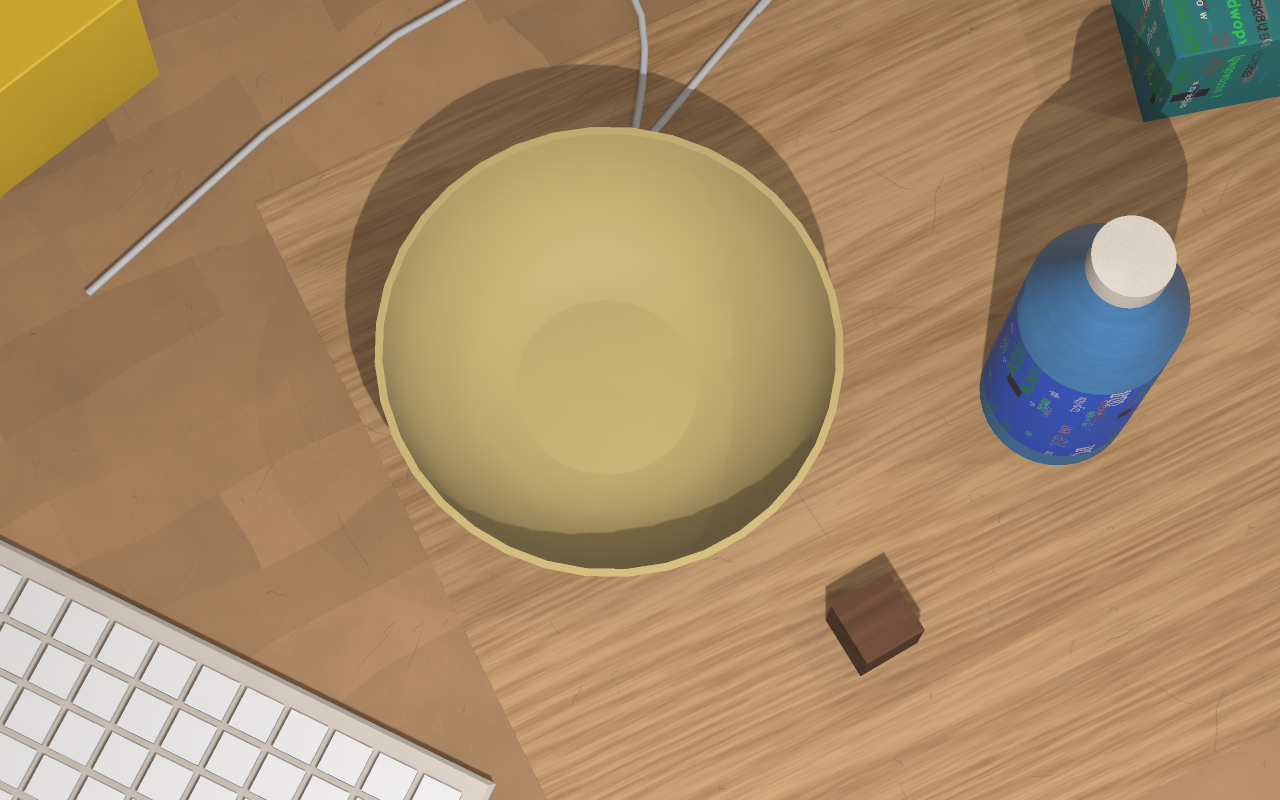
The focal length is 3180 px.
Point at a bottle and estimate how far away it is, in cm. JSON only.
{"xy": [1085, 340], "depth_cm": 114.0}
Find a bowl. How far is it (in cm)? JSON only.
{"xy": [609, 351], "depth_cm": 127.3}
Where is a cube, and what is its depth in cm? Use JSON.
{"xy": [874, 624], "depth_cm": 122.4}
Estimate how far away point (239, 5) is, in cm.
131.3
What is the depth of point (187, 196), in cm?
129.0
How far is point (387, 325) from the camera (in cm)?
122.0
